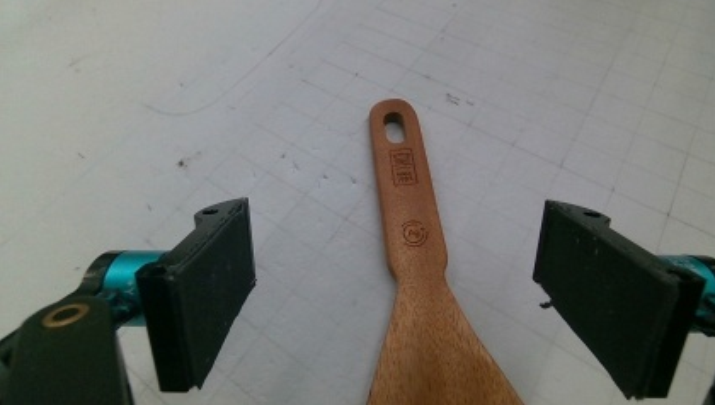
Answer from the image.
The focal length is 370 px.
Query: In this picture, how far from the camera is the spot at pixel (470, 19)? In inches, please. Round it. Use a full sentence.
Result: The spot at pixel (470, 19) appears at a camera distance of 9 inches.
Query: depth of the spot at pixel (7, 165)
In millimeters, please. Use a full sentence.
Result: The spot at pixel (7, 165) has a depth from the camera of 194 millimeters.
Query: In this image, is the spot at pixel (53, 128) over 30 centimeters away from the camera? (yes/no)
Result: no
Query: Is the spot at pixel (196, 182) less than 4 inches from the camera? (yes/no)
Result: no
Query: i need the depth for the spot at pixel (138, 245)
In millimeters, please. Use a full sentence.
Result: The spot at pixel (138, 245) has a depth from the camera of 168 millimeters.
